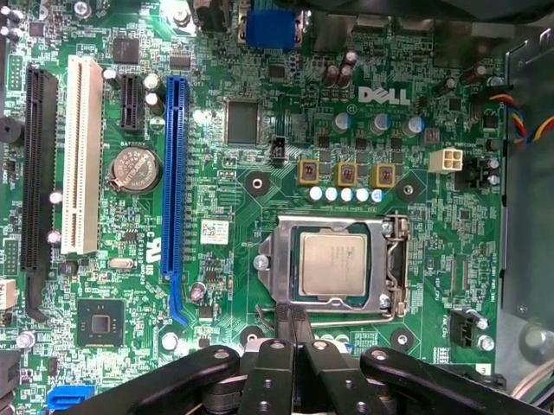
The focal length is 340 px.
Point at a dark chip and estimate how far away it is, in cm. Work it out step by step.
Position in the image: (125, 54)
Endpoints: (112, 51), (138, 51)
Size in the image = 138 - 112 = 26 px
Physical size ≈ 1.2 cm
Distance from the camera = focal length * physical size / size in the image = 340 * 1.2 / 26 = 15.7 cm
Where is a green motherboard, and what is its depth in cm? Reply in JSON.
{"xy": [283, 144], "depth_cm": 15.9}
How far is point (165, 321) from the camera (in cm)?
16.5
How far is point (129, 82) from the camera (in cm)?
15.5
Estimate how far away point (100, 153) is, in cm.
16.2
